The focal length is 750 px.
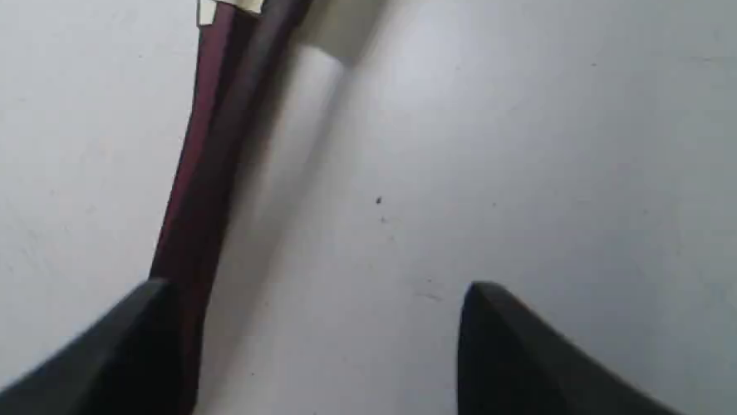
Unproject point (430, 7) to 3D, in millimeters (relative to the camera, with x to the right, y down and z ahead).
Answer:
(19, -59, 222)

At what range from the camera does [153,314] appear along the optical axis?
0.10m

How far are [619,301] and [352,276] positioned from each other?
2.97 inches

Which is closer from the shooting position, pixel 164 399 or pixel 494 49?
pixel 164 399

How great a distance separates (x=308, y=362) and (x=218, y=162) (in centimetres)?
6.7

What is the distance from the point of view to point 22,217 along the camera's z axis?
0.30 metres

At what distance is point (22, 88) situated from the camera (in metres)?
0.31

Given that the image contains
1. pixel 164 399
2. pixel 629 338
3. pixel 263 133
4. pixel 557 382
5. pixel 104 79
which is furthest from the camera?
pixel 104 79

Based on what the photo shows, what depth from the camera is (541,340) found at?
98 millimetres

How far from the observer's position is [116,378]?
0.09 meters

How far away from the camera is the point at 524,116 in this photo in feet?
0.68

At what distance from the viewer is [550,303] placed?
7.93 inches

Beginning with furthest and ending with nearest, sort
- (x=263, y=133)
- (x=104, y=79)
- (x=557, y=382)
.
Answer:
(x=104, y=79), (x=263, y=133), (x=557, y=382)

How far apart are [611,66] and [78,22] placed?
20.7 centimetres

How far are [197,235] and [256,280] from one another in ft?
0.08

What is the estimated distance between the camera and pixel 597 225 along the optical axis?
197mm

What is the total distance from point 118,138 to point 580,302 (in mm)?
176

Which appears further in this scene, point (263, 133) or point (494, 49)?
point (263, 133)

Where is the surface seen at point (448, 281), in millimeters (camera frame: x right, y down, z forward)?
(22, 21, 215)

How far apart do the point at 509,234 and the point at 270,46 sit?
0.09 m

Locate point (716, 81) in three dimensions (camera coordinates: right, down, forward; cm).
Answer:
(8.3, -3.1, 18.6)

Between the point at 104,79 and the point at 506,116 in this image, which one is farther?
the point at 104,79

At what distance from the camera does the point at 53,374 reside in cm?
8.4
